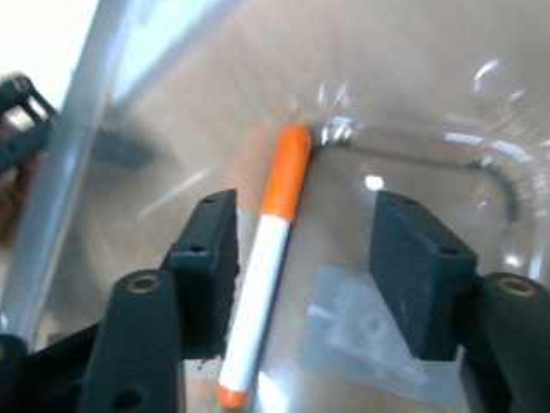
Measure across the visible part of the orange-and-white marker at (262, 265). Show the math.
Real span ~ 1.6 cm
Opposite edges: (248, 262), (280, 270)
Span in pixels = sqrt((280 - 248)**2 + (270 - 262)**2) = 33 px
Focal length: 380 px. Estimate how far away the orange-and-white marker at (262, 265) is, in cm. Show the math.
Distance from the camera = focal length * real span / span in pixels = 380 * 1.6 / 33 = 18.4 cm
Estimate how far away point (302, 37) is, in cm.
21.0
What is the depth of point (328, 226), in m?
0.190
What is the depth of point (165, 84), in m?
0.224
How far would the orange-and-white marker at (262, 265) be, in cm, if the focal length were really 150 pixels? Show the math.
Distance from the camera = focal length * real span / span in pixels = 150 * 1.6 / 33 = 7.3 cm
